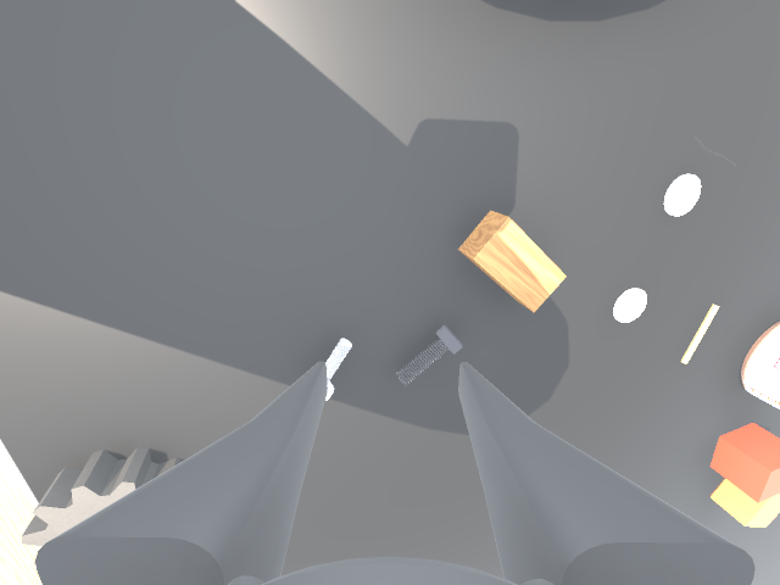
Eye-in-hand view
| the coin near (681, 195) lateral offset relative to the gripper | 14 cm right |
| sideways and up-down gripper shift to the cube near (750, 461) | 26 cm right, then 14 cm down |
| pre-approach fingertip alignment for the block near (512, 260) | 5 cm right, then 3 cm up |
| end effector to the coin near (681, 195) axial | 8 cm |
| tool-frame move to the block near (746, 506) | 29 cm right, then 19 cm down, then 13 cm forward |
